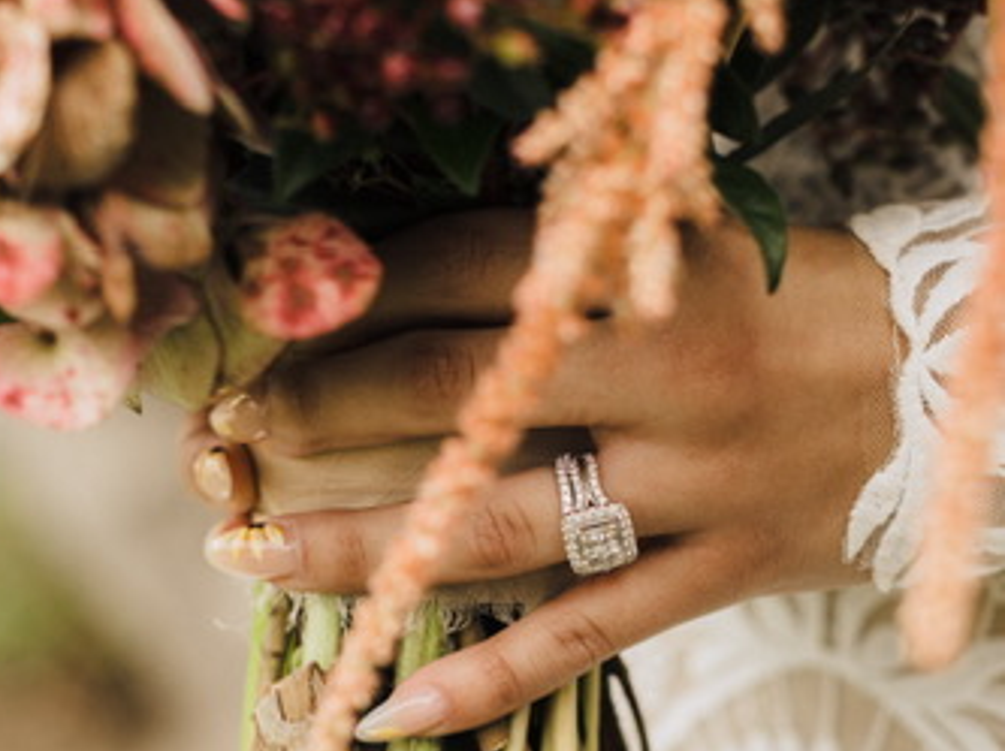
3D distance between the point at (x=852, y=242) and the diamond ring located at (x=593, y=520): 8 cm
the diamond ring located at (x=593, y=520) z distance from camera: 60 cm
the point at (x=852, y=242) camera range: 61 cm
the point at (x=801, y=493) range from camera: 61 cm
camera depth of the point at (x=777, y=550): 61 cm
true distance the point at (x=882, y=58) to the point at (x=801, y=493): 12 cm
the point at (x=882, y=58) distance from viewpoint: 67 cm
